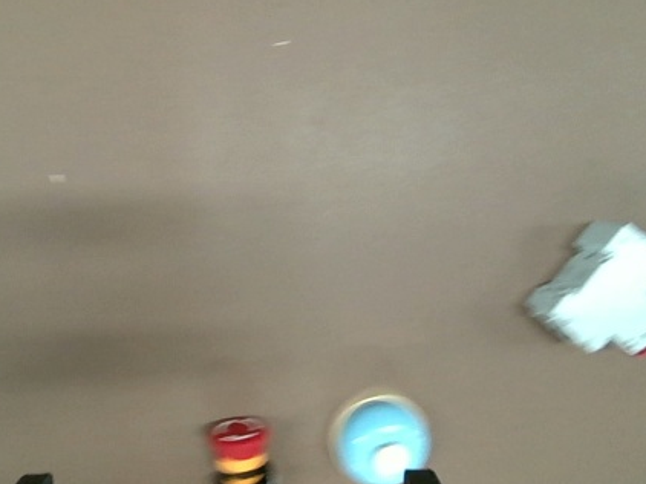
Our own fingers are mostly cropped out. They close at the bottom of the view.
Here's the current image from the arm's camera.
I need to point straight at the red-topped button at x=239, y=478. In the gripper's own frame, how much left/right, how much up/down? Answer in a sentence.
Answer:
In gripper coordinates, pointing the fingers straight at the red-topped button at x=239, y=478 calls for a shift of 0.006 metres to the left and 0.105 metres down.
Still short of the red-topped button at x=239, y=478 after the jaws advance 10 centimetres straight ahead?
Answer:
Yes.
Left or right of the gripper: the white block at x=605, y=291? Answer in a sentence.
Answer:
To bring the tool in line with the white block at x=605, y=291, nudge it right.
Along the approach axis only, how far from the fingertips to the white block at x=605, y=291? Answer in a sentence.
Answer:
The axial distance from the jaws to the white block at x=605, y=291 is 0.215 metres.
